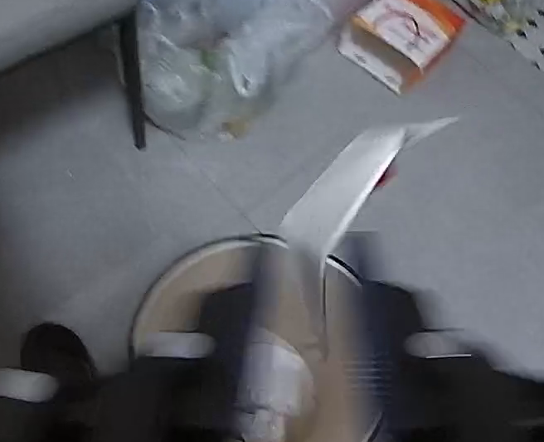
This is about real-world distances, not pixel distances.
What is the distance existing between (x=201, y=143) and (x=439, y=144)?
53.6 centimetres

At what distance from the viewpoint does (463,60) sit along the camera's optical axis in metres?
1.257

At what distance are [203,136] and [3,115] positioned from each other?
442 mm

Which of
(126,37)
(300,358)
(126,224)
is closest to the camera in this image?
(300,358)

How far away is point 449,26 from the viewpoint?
1161 mm

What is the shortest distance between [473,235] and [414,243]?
5.61 inches

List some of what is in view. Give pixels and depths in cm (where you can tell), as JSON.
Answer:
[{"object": "white wrapper strip", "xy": [346, 187]}, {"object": "bin", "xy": [171, 312], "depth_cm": 48.7}]

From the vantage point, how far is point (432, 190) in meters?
1.059

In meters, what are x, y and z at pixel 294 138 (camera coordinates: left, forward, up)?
(-0.048, 1.065, 0.175)

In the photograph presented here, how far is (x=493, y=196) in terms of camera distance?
1.076 metres

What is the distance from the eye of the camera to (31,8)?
561mm

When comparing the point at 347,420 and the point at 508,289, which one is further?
the point at 508,289

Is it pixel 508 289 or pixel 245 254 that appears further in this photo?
pixel 508 289

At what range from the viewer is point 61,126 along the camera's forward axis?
0.983 metres

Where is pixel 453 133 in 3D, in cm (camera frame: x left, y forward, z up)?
(-42.8, 113.9, 19.7)

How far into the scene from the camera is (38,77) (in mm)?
1019

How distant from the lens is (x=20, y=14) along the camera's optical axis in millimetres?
554

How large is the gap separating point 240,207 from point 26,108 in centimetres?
51.0
